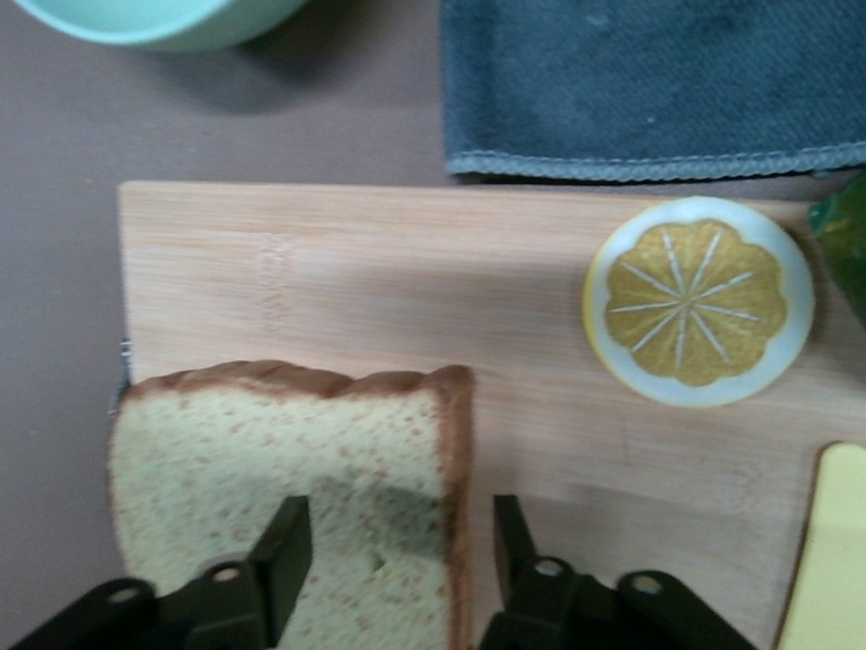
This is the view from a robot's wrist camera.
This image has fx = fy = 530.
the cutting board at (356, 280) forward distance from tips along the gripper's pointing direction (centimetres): 2.2
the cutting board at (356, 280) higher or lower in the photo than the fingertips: higher
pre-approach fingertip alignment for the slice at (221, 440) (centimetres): 6.0 to the left; 2.1 up
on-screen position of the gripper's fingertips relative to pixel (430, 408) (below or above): below
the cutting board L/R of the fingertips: left
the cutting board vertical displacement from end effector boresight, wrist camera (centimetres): 7.3 up
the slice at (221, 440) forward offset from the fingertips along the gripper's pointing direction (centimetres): 1.2
